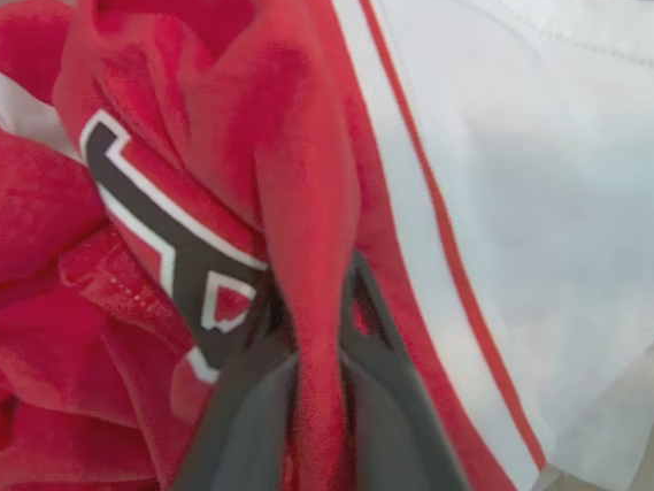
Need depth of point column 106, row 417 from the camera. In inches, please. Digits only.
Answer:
5.8
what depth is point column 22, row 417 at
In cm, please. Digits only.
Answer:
14.6
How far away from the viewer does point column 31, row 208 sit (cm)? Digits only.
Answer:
12.6
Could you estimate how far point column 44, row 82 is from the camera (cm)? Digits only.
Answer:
14.3
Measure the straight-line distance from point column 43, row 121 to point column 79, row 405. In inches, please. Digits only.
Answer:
2.9
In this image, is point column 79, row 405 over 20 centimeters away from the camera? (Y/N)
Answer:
N
